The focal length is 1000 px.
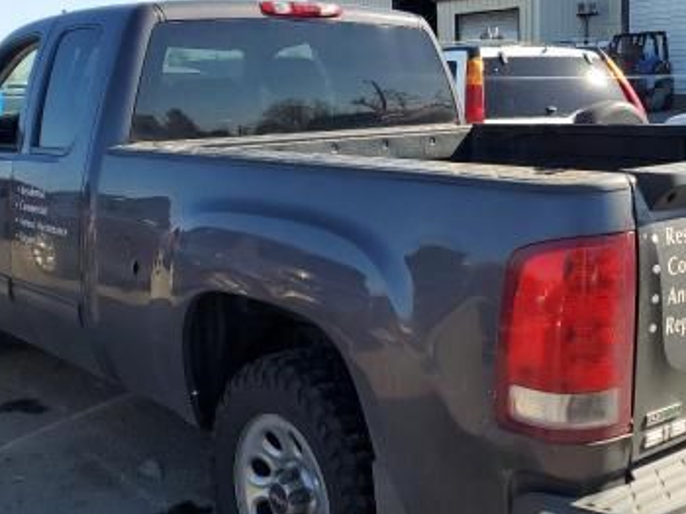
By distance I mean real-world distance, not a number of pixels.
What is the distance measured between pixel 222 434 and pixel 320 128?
5.17ft

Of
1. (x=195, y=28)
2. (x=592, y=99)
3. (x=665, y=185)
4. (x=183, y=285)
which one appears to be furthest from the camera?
(x=592, y=99)

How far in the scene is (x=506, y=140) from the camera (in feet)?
15.4

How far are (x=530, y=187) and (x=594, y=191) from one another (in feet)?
0.48

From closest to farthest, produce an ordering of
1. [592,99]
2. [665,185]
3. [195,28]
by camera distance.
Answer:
[665,185]
[195,28]
[592,99]

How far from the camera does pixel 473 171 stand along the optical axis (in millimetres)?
2430

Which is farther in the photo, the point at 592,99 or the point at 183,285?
the point at 592,99

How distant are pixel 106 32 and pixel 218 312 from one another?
4.36 ft

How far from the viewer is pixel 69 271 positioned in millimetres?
4062

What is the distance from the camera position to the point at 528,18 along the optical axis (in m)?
26.4

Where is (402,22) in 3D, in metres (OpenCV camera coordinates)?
(0.29, -1.12, 4.74)

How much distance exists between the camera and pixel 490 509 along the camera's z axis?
7.82 ft

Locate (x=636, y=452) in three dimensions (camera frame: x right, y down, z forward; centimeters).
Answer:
(69, 46, 231)

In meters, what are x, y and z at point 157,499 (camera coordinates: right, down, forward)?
(-0.75, 0.98, 4.10)

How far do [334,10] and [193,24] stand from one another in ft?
2.48

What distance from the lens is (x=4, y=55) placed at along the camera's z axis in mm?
4880

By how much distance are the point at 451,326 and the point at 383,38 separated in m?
2.57

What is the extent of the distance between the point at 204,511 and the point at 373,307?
1.79 metres

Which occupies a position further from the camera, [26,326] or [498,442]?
[26,326]

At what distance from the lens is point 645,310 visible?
7.31 feet

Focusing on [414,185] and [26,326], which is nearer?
[414,185]

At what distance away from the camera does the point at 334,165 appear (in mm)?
2799

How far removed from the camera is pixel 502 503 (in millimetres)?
2359
